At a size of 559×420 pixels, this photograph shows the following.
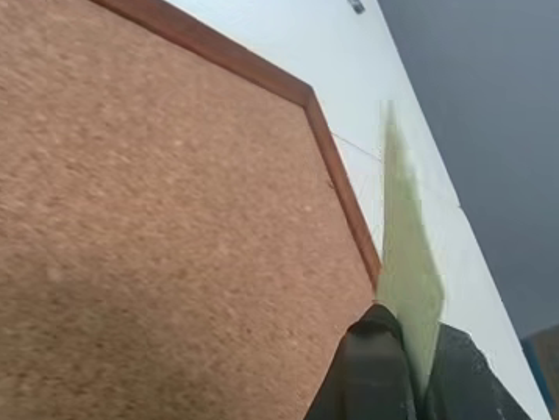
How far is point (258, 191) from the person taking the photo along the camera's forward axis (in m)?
0.24

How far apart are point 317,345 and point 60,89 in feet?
0.38

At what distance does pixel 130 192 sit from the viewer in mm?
177

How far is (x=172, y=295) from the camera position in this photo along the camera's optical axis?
6.66 inches

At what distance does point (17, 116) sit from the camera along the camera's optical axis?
0.515 feet

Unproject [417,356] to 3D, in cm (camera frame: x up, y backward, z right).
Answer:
(-1.9, -7.6, 1.8)

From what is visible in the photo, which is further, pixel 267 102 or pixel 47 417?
pixel 267 102

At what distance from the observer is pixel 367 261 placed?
0.962 feet

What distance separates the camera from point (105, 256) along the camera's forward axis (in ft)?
0.51

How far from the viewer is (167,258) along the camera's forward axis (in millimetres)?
176

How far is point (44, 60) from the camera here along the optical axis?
176 millimetres

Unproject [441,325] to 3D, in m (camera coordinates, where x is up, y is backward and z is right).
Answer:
(-0.015, -0.079, 0.021)

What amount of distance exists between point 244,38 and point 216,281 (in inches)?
6.56

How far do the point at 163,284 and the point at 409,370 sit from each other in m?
0.10

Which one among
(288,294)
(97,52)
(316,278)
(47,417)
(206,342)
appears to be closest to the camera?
(47,417)

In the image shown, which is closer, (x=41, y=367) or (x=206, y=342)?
(x=41, y=367)

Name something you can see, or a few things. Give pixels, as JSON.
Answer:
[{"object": "green note", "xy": [408, 266]}]

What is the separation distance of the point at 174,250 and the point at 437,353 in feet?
0.38
